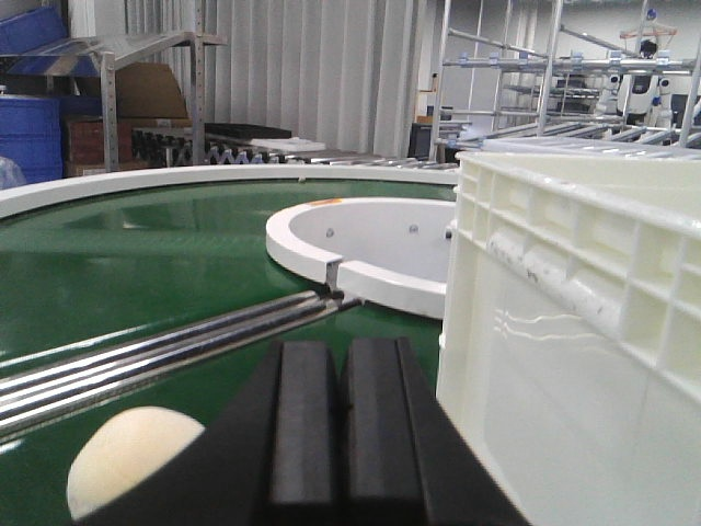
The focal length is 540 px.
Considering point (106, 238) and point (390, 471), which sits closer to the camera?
point (390, 471)

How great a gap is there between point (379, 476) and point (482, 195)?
288 mm

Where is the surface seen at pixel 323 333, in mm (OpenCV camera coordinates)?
(-15, 106, 610)

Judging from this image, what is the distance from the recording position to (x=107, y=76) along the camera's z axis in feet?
6.781

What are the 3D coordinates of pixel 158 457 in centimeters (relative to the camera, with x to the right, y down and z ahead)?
(-10.0, 12.2, 30.6)

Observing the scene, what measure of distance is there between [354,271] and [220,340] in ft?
0.635

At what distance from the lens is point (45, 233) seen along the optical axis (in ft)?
3.050

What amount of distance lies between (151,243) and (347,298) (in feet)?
1.276

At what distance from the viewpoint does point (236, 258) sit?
2.776 feet

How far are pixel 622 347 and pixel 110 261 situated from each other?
2.442 feet

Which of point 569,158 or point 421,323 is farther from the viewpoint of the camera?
point 421,323

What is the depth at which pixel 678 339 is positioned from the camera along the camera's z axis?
0.189m

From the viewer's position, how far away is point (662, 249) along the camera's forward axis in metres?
0.202

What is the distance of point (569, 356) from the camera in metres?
0.254

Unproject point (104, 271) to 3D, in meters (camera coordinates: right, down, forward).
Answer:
(-0.323, 0.044, 0.759)

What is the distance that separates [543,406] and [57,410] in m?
0.376

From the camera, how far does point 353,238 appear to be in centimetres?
114.0

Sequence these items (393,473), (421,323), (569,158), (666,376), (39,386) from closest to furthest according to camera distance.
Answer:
(393,473) → (666,376) → (569,158) → (39,386) → (421,323)

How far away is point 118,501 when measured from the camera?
0.226 feet

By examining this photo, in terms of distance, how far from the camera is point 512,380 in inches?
12.59

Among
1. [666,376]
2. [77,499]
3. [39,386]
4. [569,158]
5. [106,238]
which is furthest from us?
[106,238]

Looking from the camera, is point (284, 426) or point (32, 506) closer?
point (284, 426)

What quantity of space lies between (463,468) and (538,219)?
22.6 centimetres
